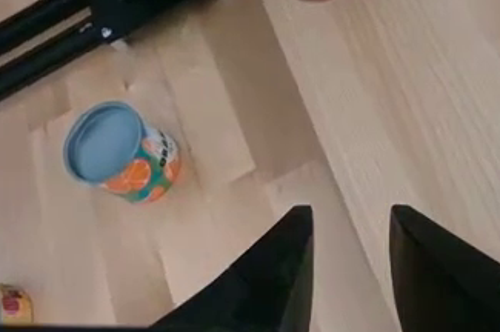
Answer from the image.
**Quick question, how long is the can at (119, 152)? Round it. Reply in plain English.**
My estimate is 0.08 meters.

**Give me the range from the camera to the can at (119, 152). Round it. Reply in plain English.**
Estimated at 0.35 meters.

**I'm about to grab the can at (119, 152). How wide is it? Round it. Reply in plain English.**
The can at (119, 152): about 0.05 meters.

